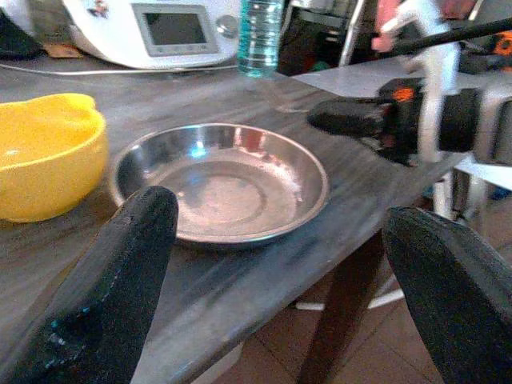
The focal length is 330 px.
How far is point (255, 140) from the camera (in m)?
0.31
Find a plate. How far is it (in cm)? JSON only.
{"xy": [220, 182], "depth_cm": 27.9}
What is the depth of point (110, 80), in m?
0.49
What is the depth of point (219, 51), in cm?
55.9
